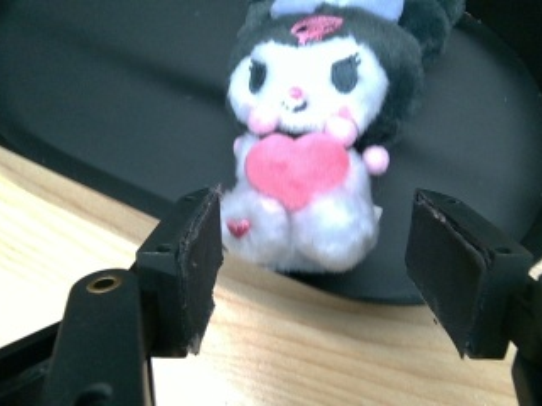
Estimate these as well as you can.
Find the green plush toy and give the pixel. can't see any green plush toy
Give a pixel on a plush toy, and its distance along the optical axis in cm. (309, 144), 11 cm
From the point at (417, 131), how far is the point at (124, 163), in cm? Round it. 13 cm
